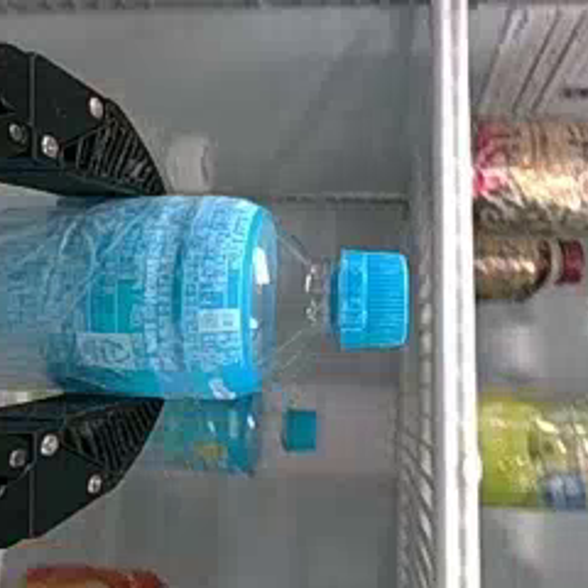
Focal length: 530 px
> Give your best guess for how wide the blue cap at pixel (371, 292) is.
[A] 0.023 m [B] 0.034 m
A
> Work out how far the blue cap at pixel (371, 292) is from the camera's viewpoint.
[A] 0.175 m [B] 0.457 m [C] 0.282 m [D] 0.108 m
A
